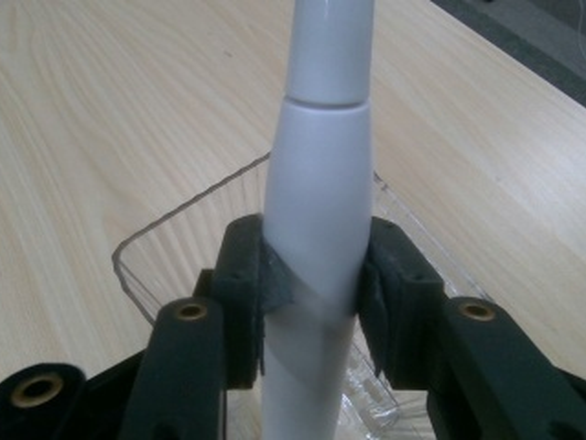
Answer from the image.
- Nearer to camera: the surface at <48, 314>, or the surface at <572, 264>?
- the surface at <48, 314>
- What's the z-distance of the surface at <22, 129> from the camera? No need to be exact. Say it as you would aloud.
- two hundred eighty-five millimetres
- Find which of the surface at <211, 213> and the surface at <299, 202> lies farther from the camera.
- the surface at <211, 213>
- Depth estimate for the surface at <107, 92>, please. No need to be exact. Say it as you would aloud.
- three hundred nine millimetres
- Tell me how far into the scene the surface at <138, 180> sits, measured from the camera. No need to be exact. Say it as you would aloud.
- two hundred seventy-one millimetres
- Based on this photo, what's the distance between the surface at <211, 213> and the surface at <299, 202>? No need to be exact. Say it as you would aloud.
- seventy-five millimetres
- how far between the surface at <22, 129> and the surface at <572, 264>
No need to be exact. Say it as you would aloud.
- three hundred ninety-two millimetres
